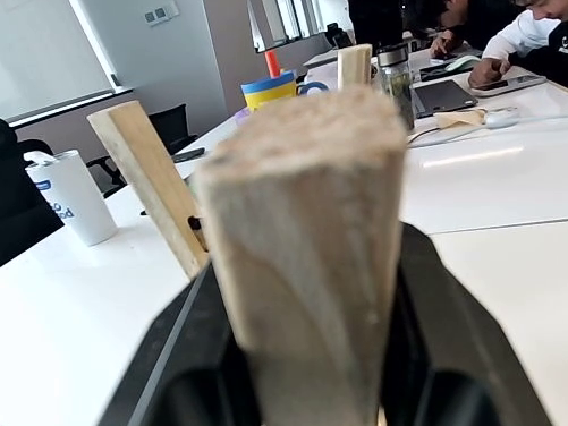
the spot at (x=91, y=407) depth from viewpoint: 33.0 cm.
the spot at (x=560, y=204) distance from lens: 37.1 cm.
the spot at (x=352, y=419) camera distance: 6.7 cm.
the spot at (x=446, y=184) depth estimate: 49.9 cm.
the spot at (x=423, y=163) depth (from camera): 58.5 cm.
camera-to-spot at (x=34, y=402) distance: 35.9 cm.
